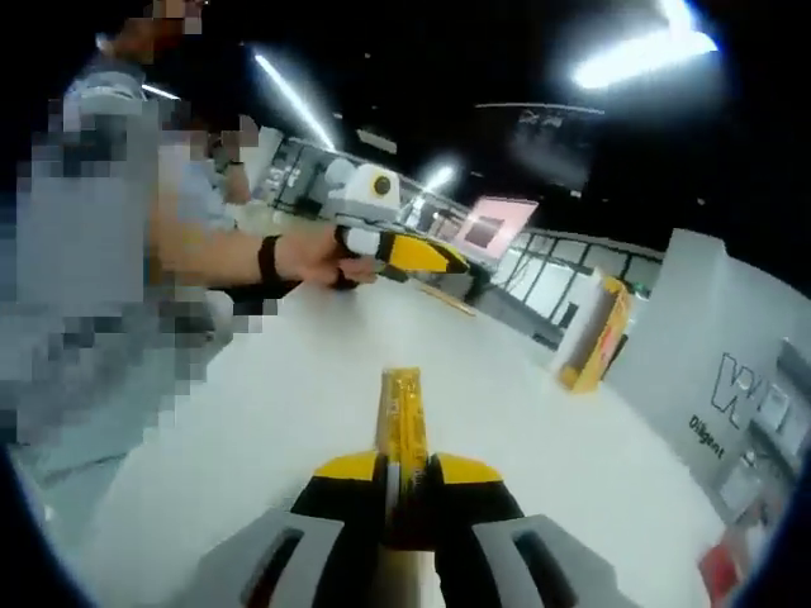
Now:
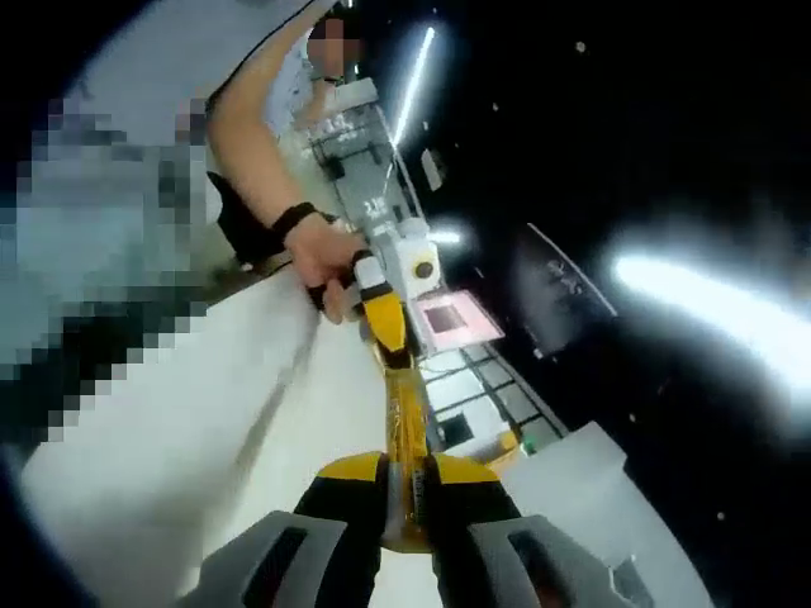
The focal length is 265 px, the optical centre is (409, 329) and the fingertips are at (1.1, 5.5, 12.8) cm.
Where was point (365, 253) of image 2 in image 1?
[343, 229]
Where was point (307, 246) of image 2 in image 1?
[295, 261]
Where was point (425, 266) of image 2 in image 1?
[380, 182]
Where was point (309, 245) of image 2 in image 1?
[295, 259]
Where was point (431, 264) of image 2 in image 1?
[384, 176]
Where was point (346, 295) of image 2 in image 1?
[366, 263]
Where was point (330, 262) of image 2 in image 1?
[323, 255]
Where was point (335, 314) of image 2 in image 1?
[369, 277]
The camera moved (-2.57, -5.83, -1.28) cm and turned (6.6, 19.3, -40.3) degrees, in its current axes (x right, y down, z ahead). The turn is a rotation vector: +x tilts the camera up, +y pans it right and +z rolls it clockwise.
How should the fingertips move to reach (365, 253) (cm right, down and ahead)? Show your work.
Match in image 1: (343, 229)
Lens distortion: too large to triangulate
Depth ≈ 27.0 cm
Right of the camera ≈ -4.6 cm
Down from the camera ≈ -8.0 cm
From the fingertips = (right, down, depth) - fingertips = (-4.6, -8.0, 27.0) - (1.1, 5.5, 12.8) = (-5.7, -13.5, 14.2) cm
Would the fingertips close on that exact spot? no
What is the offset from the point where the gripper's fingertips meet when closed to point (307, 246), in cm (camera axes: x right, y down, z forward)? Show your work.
Match in image 1: (295, 261)
Lens distortion: small
Corrected for the turn = (295, 261) rotated by (-6.6, -19.3, 40.3) degrees = (262, 184)
Parallax in y = 184 - 246 = -62 px
Pixels from centre = 184 - 329 = -145 px
Depth = (focal length × move down - pixels from centre × move ahead) / parallax = (265 × (-5.83) - (-145) × (-1.28)) / (-62) = (-1544.95 - 185.6) / (-62) = -1730.55 / (-62) = 27.9 cm
Right of the camera ≈ -11.8 cm
Down from the camera ≈ -9.6 cm
From the fingertips = (right, down, depth) - fingertips = (-11.8, -9.6, 27.9) - (1.1, 5.5, 12.8) = (-12.9, -15.1, 15.1) cm
Would the fingertips close on that exact spot? no
